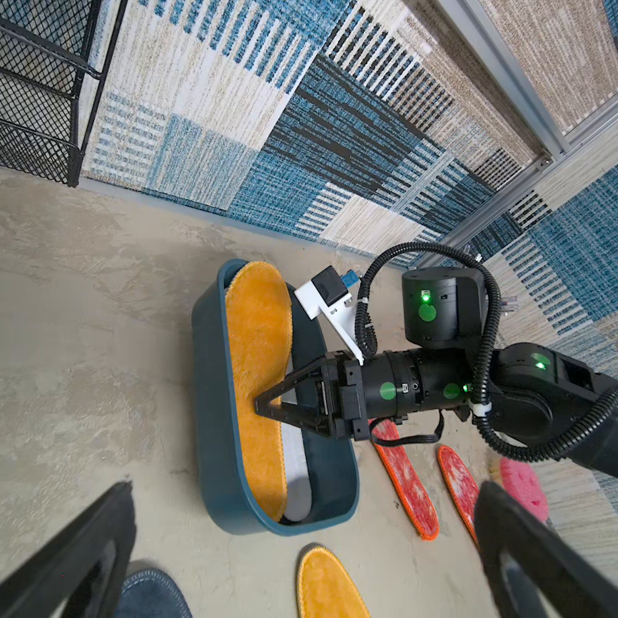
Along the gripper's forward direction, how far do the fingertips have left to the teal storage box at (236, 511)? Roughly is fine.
Something like 10 centimetres.
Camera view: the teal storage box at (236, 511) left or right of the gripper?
Easy: left.
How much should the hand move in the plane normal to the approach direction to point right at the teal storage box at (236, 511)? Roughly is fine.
Go 5 centimetres to the left and 17 centimetres down.
